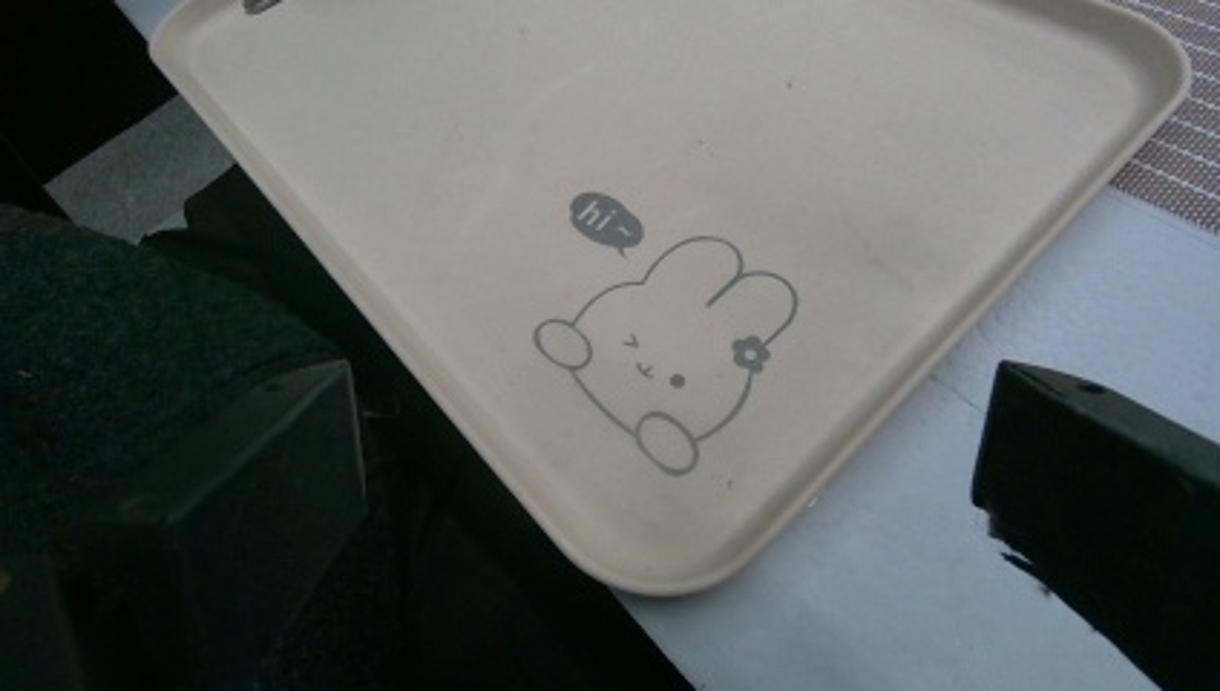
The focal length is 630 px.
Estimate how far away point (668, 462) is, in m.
0.179
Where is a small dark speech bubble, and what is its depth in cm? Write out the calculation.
Pixel: (602, 217)
Endpoints: (589, 237), (622, 205)
Size in pixels = √((622 − 589)² + (237 − 205)²) = 46 px
Actual size ≈ 1.7 cm
Distance from the camera = focal length × actual size / size in pixels = 630 × 1.7 / 46 = 23.3 cm
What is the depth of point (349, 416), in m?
0.087
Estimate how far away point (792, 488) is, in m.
0.168
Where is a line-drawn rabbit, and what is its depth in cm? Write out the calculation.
Pixel: (668, 352)
Endpoints: (602, 412), (744, 269)
Size in pixels = √((744 − 602)² + (412 − 269)²) = 202 px
Actual size ≈ 6.6 cm
Distance from the camera = focal length × actual size / size in pixels = 630 × 6.6 / 202 = 20.6 cm
